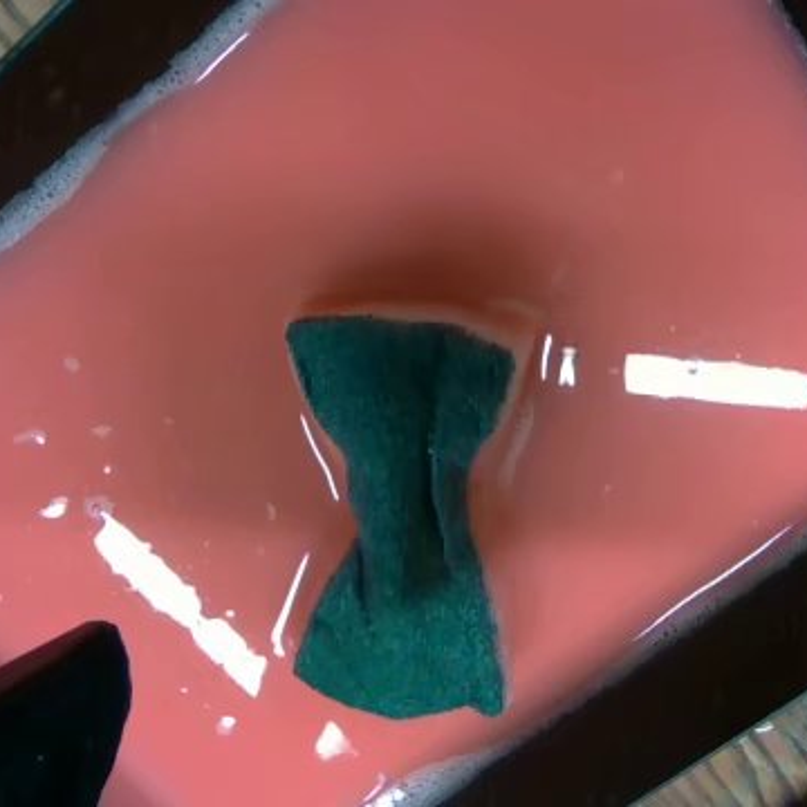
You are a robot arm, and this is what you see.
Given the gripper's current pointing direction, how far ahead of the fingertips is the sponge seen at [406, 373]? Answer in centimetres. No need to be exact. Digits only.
6
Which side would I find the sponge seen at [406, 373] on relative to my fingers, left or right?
left
